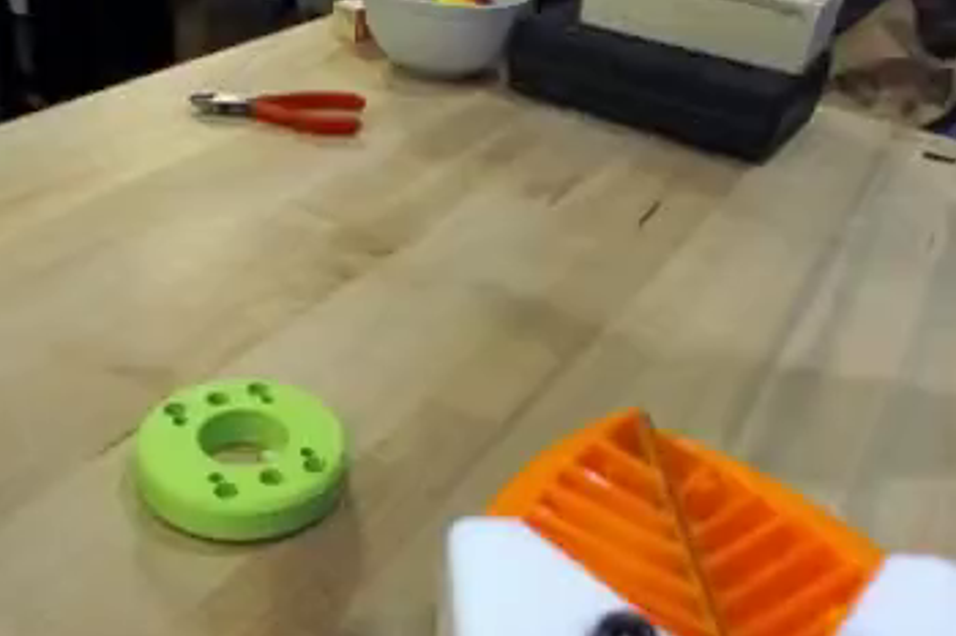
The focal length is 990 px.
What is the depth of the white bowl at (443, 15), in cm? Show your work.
Physical size ~ 12.3 cm
Opposite edges: (367, 13), (511, 23)
Apparent size = sqrt((511 - 367)**2 + (23 - 13)**2) = 144 px
Distance = focal length * physical size / apparent size = 990 * 12.3 / 144 = 84.6 cm
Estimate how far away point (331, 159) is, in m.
0.712
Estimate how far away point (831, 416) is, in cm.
50.1
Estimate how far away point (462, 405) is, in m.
0.484
